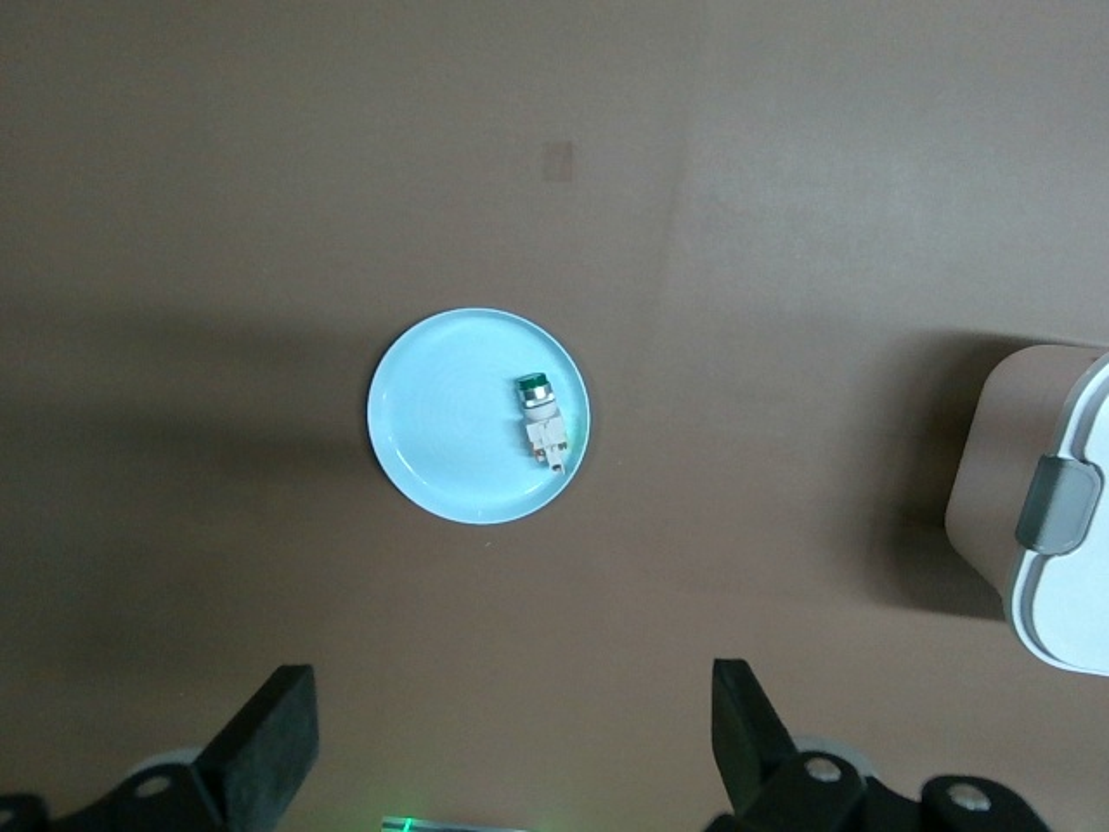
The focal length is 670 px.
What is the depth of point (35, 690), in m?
0.638
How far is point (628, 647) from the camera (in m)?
0.628
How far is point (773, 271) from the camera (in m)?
0.546
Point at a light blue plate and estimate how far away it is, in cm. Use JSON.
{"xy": [444, 416], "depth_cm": 57.0}
